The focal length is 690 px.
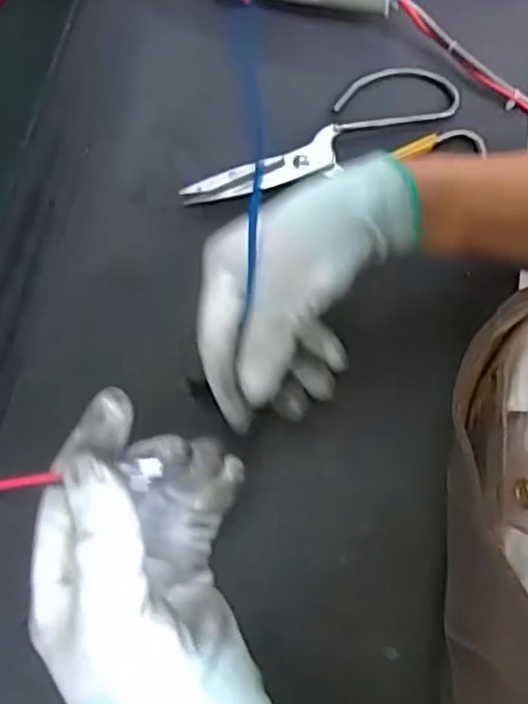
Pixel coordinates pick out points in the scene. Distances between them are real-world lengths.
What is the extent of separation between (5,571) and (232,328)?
0.19m

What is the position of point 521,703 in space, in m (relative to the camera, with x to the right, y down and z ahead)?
(0.078, 0.106, 0.209)

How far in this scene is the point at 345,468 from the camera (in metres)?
0.40

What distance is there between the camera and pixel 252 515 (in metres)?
0.40

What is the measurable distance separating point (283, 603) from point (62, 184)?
30.3 centimetres

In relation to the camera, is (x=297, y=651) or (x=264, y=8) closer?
(x=297, y=651)

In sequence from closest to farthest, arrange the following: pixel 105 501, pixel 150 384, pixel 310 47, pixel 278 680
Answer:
pixel 105 501, pixel 278 680, pixel 150 384, pixel 310 47

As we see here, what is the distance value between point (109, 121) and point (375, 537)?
334mm

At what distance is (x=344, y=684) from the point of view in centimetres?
37.0

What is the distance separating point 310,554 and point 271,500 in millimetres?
38

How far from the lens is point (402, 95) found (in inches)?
18.98

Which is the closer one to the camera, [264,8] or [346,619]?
[346,619]

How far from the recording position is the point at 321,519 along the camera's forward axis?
0.40 metres

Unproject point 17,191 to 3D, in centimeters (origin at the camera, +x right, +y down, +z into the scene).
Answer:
(-16.7, -11.0, 47.0)

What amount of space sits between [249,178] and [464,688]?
0.33 metres

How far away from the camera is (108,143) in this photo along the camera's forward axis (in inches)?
18.92

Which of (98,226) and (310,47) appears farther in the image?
(310,47)

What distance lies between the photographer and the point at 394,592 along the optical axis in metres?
0.39

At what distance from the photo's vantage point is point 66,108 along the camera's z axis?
19.46 inches

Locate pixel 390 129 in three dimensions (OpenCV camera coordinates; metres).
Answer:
(0.088, -0.154, 0.473)

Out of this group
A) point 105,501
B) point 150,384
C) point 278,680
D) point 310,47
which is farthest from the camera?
point 310,47

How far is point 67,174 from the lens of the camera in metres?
0.47

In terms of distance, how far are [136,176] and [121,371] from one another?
0.13m
